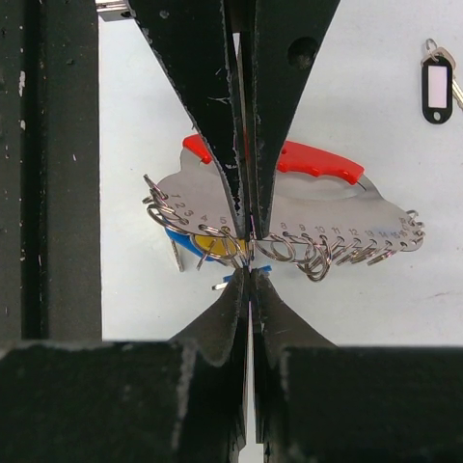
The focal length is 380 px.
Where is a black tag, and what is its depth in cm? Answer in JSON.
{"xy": [436, 71], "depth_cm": 26.4}
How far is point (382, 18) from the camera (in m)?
0.263
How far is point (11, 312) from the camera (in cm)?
21.4
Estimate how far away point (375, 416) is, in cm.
3.0
